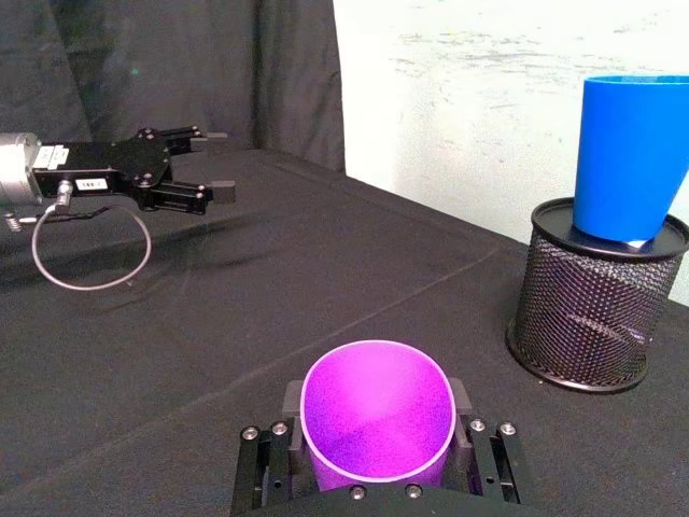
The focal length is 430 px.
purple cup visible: Y.
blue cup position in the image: (630, 161)
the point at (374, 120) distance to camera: 103.1 cm.
